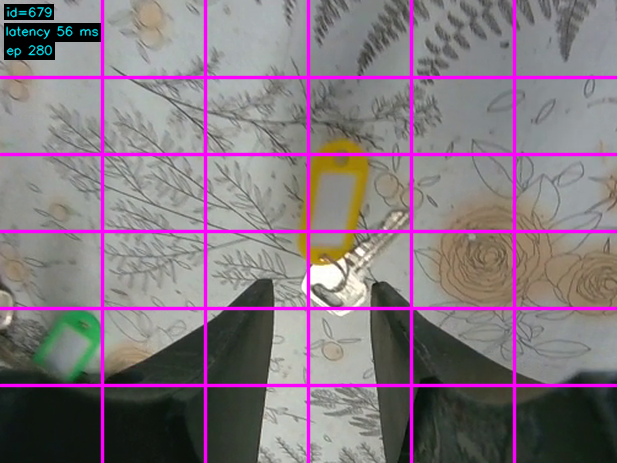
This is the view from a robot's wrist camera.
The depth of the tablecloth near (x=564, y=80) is 6.0 in.
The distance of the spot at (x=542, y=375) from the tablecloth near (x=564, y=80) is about 4.5 in.
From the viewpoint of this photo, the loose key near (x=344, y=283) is 7.6 in away.
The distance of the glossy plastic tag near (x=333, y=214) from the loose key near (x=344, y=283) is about 1.2 in.
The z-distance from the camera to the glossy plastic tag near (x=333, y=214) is 7.3 in.
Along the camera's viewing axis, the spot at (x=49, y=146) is 7.8 in out.
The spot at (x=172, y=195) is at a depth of 7.7 in.
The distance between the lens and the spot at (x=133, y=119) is 7.4 in.
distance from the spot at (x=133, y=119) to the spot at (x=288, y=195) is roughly 2.6 in
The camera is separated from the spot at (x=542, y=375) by 7.5 in.
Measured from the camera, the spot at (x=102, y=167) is 7.7 in away.
